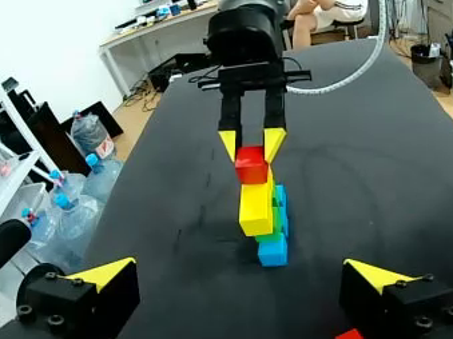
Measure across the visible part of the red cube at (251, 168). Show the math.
Actual size ≈ 4.1 cm
Opposite edges: (251, 146), (251, 183)
Apparent size = 183 − 146 = 37 px
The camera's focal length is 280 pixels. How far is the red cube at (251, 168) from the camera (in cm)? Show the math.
Depth = focal length × actual size / apparent size = 280 × 4.1 / 37 = 31.0 cm
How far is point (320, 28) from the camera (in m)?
1.911
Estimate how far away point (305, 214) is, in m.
0.376
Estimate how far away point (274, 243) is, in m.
0.321
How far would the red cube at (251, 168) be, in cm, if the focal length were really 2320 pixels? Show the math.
Depth = focal length × actual size / apparent size = 2320 × 4.1 / 37 = 257.1 cm
